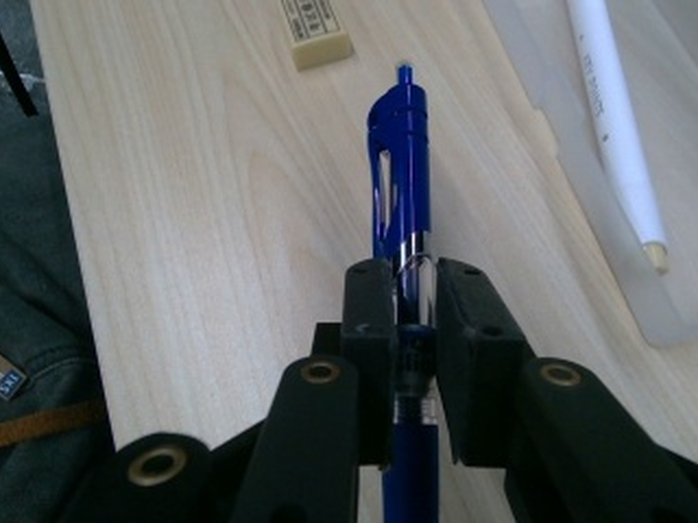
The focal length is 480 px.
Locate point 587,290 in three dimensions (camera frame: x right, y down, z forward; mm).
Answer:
(75, 9, 145)

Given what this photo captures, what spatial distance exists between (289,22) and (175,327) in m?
0.122

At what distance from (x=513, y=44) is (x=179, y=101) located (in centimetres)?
13.5

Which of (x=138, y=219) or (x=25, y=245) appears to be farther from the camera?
(x=25, y=245)

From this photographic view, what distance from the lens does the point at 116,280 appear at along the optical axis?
0.159 meters

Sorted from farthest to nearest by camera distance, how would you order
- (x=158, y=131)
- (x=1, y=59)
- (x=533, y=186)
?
(x=1, y=59), (x=158, y=131), (x=533, y=186)

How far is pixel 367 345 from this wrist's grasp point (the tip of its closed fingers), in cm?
4.4

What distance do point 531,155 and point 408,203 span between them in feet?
0.308

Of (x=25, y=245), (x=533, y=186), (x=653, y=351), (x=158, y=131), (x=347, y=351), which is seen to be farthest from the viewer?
(x=25, y=245)

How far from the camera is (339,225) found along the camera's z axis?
0.161 m

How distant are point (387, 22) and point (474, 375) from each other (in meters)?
0.175

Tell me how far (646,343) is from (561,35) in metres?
0.127

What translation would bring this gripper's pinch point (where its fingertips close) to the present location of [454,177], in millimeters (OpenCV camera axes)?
(25, -36, 53)

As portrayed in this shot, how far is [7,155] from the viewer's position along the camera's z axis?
0.946ft

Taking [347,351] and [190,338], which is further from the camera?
[190,338]

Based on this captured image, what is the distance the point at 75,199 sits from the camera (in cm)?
17.2

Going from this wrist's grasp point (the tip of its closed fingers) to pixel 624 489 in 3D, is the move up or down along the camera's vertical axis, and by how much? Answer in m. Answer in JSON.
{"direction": "down", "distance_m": 0.016}

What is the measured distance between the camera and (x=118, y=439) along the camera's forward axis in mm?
138

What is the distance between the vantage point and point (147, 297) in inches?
6.12

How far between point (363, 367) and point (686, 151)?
159mm

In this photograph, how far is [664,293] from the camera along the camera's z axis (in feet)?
0.469

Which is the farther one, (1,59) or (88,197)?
(1,59)

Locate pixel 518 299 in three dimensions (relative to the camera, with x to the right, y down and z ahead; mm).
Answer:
(53, 12, 146)

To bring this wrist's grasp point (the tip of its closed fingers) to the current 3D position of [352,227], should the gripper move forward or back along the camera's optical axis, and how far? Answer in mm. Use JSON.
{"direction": "forward", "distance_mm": 48}

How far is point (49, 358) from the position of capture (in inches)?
9.33

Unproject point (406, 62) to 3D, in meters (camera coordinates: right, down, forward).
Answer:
(0.023, -0.080, 0.189)

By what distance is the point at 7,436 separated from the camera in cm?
21.3
